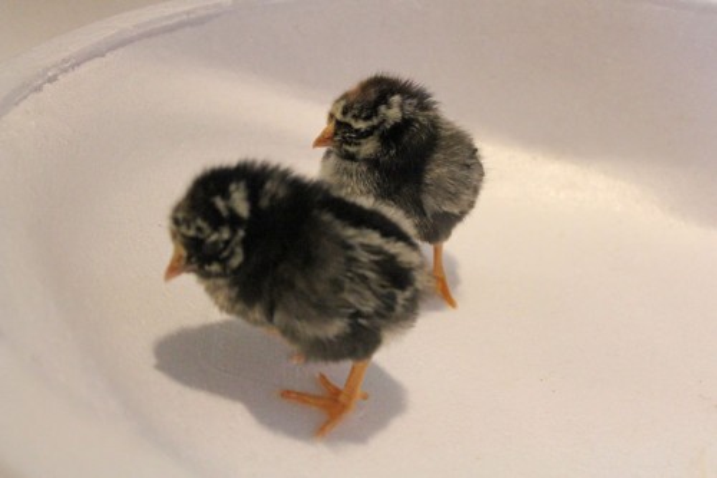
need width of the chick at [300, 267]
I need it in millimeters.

43mm

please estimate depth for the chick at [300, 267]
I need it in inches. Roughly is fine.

13in

